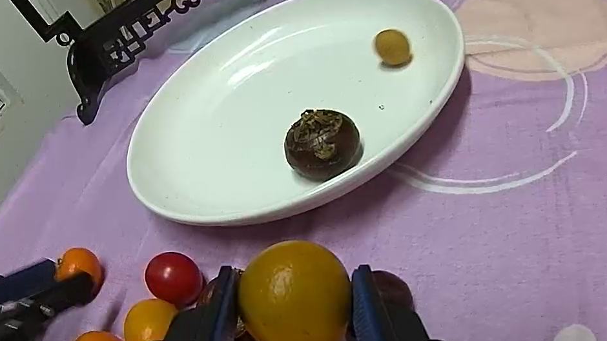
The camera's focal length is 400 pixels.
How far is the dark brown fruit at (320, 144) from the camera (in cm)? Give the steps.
True size ≈ 4.1 cm
Edges: (290, 166), (352, 121)
Size in pixels = sqrt((352 - 290)^2 + (166 - 121)^2) = 77 px
Distance = focal length * true size / size in pixels = 400 * 4.1 / 77 = 21.3 cm
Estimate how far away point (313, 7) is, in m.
0.346
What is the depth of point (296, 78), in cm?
31.1
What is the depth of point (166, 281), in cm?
20.0
